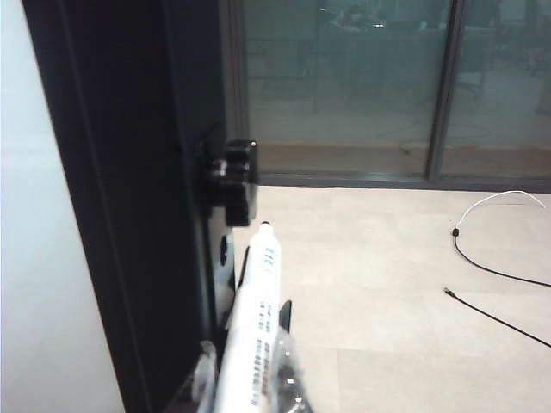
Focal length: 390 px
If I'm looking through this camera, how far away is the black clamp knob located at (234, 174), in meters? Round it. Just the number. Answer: 0.09
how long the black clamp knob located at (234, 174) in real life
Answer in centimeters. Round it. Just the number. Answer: 2
